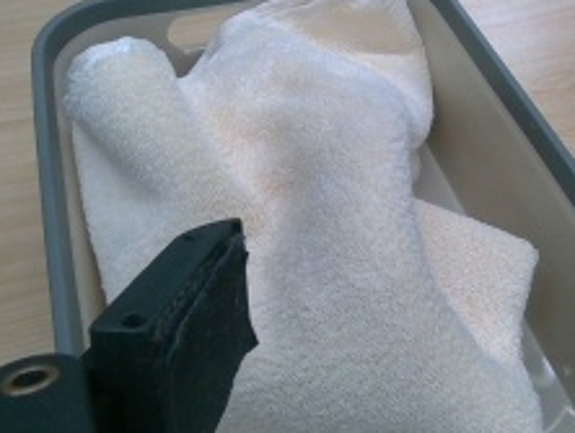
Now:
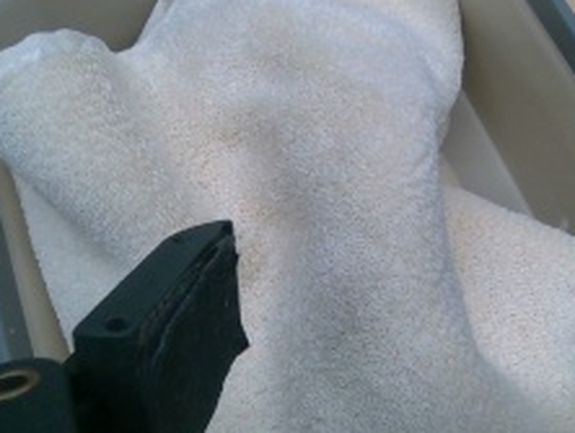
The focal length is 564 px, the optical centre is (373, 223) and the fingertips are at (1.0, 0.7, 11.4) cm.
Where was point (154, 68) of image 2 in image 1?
[197, 91]
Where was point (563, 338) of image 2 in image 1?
[502, 306]
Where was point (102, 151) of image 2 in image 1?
[163, 114]
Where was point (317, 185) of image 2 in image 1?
[317, 167]
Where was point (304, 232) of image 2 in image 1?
[304, 203]
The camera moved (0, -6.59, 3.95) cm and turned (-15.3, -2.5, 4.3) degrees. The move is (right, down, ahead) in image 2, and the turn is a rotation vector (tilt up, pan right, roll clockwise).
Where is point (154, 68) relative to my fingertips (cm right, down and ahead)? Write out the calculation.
Match in image 1: (197, 91)
Lens distortion: small
With the camera's turn undone = (197, 91) rotated by (15.3, 2.5, -4.3) degrees = (191, -65)
Parallax in y = -65 - 68 = -133 px
Pixels from centre = -65 - 223 = -288 px
Depth = (focal length * move down - pixels from centre * move ahead) / parallax = (564 * (-6.59) - (-288) * 3.95) / (-133) = (-3716.76 - (-1137.6)) / (-133) = -2579.16 / (-133) = 19.4 cm
Right of the camera = (x - centre x) * depth / focal length = (154 - 373) * 19.4 / 564 = -7.5 cm
Down from the camera = (y - centre y) * depth / focal length = (68 - 223) * 19.4 / 564 = -5.3 cm
From the fingertips = (right, down, depth) - fingertips = (-7.5, -5.3, 19.4) - (1.0, 0.7, 11.4) = (-8.5, -6.0, 8.0) cm
Would the fingertips close on that exact spot? no
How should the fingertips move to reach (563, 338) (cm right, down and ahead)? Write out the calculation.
Match in image 1: (502, 306)
Lens distortion: small
With the camera's turn undone = (502, 306) rotated by (15.3, 2.5, -4.3) degrees = (528, 144)
Parallax in y = 144 - 338 = -194 px
Pixels from centre = 144 - 223 = -79 px
Depth = (focal length * move down - pixels from centre * move ahead) / parallax = (564 * (-6.59) - (-79) * 3.95) / (-194) = (-3716.76 - (-312.05)) / (-194) = -3404.71 / (-194) = 17.6 cm
Right of the camera = (x - centre x) * depth / focal length = (563 - 373) * 17.6 / 564 = 5.9 cm
Down from the camera = (y - centre y) * depth / focal length = (338 - 223) * 17.6 / 564 = 3.6 cm
From the fingertips = (right, down, depth) - fingertips = (5.9, 3.6, 17.6) - (1.0, 0.7, 11.4) = (4.9, 2.9, 6.2) cm
Would the fingertips close on that exact spot? no
